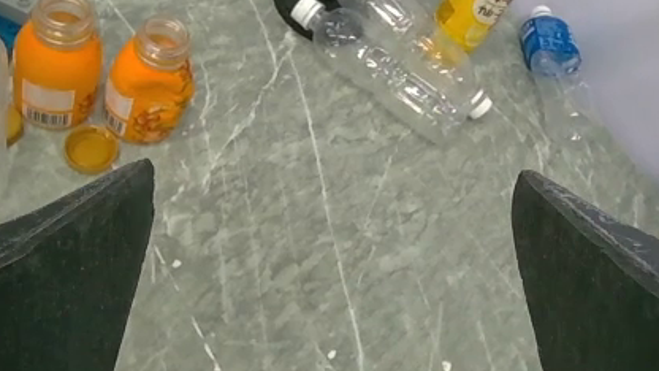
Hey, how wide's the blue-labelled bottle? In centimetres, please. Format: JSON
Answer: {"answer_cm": 6.0}
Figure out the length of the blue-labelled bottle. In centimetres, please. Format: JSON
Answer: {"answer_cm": 19.3}
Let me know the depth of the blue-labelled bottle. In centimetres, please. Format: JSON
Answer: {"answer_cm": 80.4}
